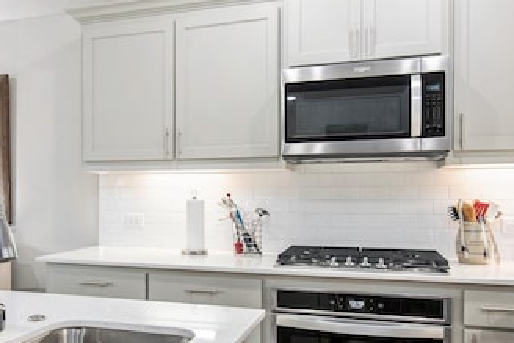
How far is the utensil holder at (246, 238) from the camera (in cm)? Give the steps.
Opposite edges: (255, 220), (255, 254)
Physical span: about 19.8 cm
Span in pixels = 254 - 220 = 34 px
Focal length: about 480 px
Distance = focal length * physical span / span in pixels = 480 * 19.8 / 34 = 279.5 cm
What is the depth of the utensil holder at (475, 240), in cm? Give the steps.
Opposite edges: (475, 221), (475, 264)
Physical span: about 21.7 cm
Span in pixels = 264 - 221 = 43 px
Distance = focal length * physical span / span in pixels = 480 * 21.7 / 43 = 242.2 cm
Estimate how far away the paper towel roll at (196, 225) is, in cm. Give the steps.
Opposite edges: (195, 195), (195, 255)
Physical span: about 34.7 cm
Span in pixels = 255 - 195 = 60 px
Distance = focal length * physical span / span in pixels = 480 * 34.7 / 60 = 277.6 cm
